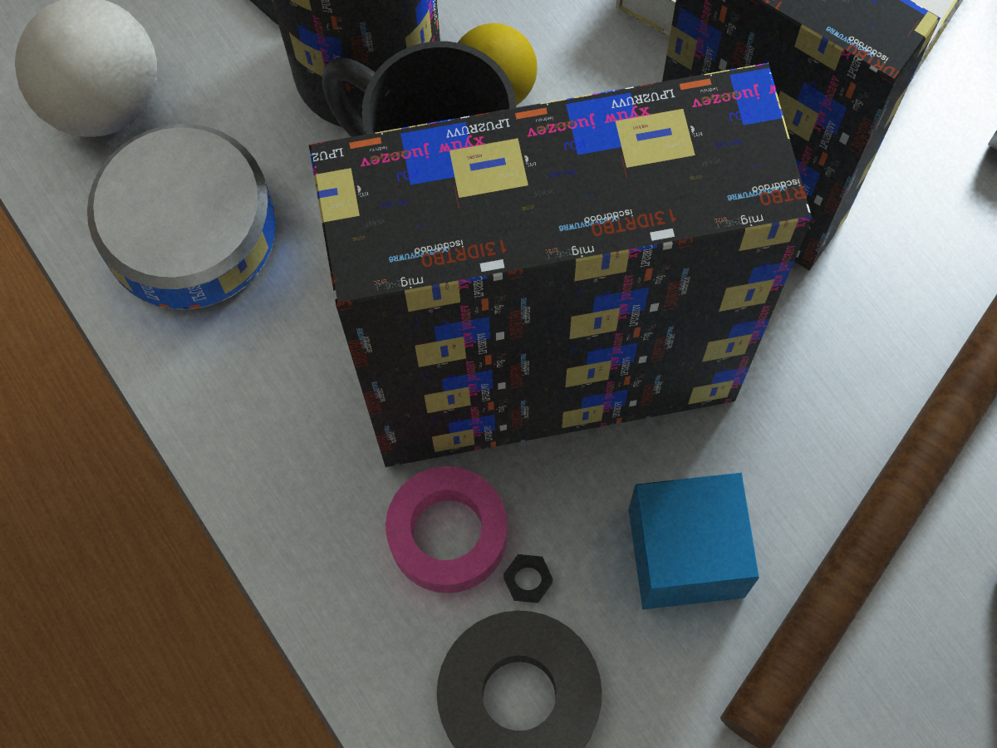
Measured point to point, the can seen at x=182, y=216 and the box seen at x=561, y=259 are 26 cm apart.
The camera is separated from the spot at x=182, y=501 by 151 cm.
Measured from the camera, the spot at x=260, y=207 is 74 cm away.
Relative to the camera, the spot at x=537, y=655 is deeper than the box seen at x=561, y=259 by 14 cm.
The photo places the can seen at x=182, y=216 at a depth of 73 cm.
